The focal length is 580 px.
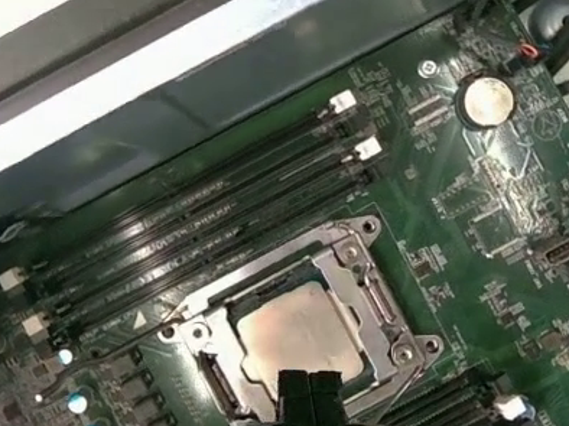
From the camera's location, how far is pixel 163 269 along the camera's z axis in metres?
0.238

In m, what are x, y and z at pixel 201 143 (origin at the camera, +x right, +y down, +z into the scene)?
(-0.034, -0.028, 0.233)

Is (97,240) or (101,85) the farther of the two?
(97,240)

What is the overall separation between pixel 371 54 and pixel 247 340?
12.7cm

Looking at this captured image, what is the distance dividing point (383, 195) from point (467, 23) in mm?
79

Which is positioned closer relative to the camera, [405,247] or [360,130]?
[360,130]

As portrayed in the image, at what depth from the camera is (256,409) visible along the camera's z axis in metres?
0.236

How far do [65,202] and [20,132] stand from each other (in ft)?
0.502

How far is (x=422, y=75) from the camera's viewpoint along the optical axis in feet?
0.770

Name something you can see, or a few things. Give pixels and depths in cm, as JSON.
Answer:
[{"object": "cpu", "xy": [296, 332], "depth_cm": 23.2}]

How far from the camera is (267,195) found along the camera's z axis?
0.235m

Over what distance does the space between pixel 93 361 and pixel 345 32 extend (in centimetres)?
16.7

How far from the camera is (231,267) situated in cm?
23.8

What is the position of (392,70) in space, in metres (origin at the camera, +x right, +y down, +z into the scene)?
(0.045, -0.059, 0.235)

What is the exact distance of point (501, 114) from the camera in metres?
0.231

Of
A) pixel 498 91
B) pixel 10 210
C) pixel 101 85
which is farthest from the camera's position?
pixel 498 91

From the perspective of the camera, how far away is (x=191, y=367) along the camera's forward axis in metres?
0.241

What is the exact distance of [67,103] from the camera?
88mm
